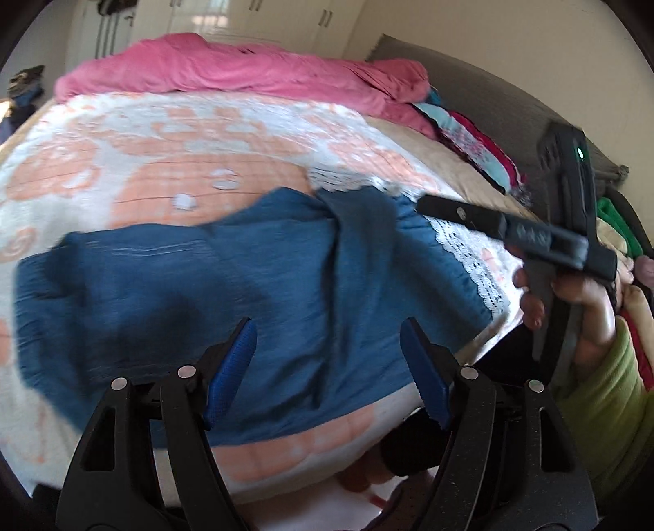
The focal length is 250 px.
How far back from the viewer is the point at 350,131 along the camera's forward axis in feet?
1.915

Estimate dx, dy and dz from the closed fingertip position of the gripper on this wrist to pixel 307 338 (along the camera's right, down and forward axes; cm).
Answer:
(-1.4, 2.1, 4.5)

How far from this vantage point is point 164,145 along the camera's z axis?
0.982 feet

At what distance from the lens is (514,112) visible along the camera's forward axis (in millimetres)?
953

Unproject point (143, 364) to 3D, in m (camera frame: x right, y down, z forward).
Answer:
(-0.107, 0.061, 0.108)

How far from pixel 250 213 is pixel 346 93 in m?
0.826

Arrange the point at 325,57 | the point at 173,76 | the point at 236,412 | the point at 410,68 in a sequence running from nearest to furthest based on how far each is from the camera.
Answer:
the point at 236,412
the point at 173,76
the point at 410,68
the point at 325,57

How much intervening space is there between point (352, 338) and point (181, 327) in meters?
0.125

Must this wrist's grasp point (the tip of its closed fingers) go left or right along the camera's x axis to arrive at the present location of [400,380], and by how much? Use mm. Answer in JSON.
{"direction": "right", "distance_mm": 61}

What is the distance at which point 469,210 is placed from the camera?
14.6 centimetres

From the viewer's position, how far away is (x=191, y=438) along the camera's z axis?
45mm

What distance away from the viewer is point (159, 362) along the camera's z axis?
11.5 centimetres

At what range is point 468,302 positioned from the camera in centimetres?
26.7

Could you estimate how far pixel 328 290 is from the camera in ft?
0.693

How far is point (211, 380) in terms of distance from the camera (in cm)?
6.9

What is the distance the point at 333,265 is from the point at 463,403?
0.579ft

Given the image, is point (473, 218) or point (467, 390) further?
point (473, 218)

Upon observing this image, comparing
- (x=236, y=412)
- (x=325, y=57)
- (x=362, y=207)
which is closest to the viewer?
(x=236, y=412)

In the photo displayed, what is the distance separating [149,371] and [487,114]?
1.696 metres

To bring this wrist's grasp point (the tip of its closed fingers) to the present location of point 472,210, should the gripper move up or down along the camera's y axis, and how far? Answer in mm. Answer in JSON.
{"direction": "up", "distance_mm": 68}

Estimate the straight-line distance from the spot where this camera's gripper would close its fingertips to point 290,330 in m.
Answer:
0.053

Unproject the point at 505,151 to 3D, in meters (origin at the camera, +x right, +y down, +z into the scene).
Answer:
(0.980, -0.606, 1.039)

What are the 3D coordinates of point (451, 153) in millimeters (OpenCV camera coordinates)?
(545, -475, 945)

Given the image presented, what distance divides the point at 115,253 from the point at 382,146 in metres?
0.592

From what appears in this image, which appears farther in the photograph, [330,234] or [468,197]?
[468,197]

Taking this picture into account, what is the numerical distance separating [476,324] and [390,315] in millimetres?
123
